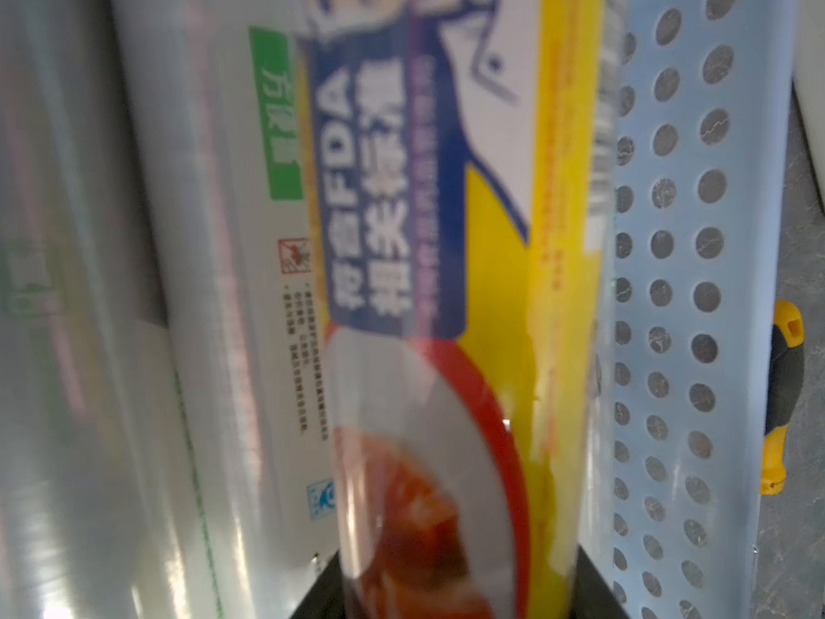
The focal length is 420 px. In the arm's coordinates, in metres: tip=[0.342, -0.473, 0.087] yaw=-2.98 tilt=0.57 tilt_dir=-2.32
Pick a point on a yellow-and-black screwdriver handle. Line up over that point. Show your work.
Yellow-and-black screwdriver handle: at (776, 451)
Spot straight below the gripper: (449, 572)
Offset right in the picture ≈ 0.234 m
Offset up in the picture ≈ -0.032 m, ignoring height (the point only appears above the landing spot because of the viewpoint)
Picture right, in the arm's axes = (cos(yaw), sin(yaw)) = (cos(-2.98), sin(-2.98)) = (-0.987, -0.161)
Picture up, in the arm's axes = (-sin(yaw), cos(yaw)) = (0.161, -0.987)
Move = offset right * picture right + offset up * picture up = 0.234 * (-0.987, -0.161) + (-0.032) * (0.161, -0.987) = (-0.236, -0.006) m
Target = tip + move = (0.342, -0.473) + (-0.236, -0.006) = (0.106, -0.479) m
Length of the move = sqrt((-0.236)^2 + (-0.006)^2) = 0.236 m
Already lined up (within 0.02 m)? 0.236 >= 0.02, so no
